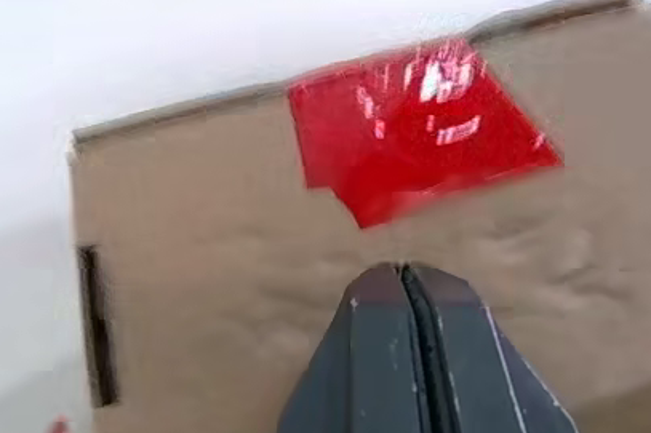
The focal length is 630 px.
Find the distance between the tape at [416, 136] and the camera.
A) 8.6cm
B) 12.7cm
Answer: B
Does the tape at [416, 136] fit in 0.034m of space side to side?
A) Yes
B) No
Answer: B
